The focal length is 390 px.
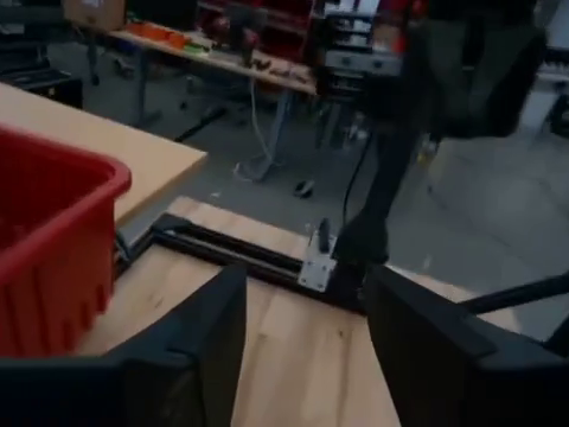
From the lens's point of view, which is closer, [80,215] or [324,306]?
[80,215]

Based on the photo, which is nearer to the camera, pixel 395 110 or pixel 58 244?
pixel 395 110

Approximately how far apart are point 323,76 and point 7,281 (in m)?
0.278

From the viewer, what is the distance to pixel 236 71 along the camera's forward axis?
9.338 ft

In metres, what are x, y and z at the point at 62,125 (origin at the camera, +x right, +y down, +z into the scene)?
(-0.586, -0.233, 1.001)

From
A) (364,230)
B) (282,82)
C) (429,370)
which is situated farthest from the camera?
(282,82)

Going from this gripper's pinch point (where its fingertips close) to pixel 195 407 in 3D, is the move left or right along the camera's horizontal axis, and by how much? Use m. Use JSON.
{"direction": "left", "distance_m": 0.023}

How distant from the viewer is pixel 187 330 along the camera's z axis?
0.067 m

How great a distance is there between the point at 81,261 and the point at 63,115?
2.678 feet

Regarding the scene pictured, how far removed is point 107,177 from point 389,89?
349mm

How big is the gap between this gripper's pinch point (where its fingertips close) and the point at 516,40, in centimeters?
17.9

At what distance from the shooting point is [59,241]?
338 millimetres

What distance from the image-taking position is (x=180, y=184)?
95.0 cm

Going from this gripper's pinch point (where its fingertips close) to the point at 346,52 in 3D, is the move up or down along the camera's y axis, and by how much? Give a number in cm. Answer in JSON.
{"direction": "up", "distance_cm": 12.2}

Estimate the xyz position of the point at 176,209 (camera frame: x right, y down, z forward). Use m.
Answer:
(-0.235, -0.009, 0.830)

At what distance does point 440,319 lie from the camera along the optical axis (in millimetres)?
72

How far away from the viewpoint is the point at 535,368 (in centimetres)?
4.8

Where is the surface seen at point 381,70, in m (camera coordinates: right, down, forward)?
(0.060, -0.089, 0.239)

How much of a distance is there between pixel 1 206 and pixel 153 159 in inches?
17.40

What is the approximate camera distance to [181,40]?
9.918ft

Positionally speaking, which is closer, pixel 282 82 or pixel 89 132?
pixel 89 132

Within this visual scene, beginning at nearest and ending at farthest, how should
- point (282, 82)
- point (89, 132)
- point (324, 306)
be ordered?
1. point (324, 306)
2. point (89, 132)
3. point (282, 82)

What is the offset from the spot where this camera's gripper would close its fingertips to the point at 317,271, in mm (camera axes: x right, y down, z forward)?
(51, 86, 598)

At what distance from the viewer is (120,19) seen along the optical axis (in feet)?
7.957

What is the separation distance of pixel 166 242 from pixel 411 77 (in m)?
0.603

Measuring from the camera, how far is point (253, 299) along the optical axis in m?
0.664

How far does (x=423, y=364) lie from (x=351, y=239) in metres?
0.458
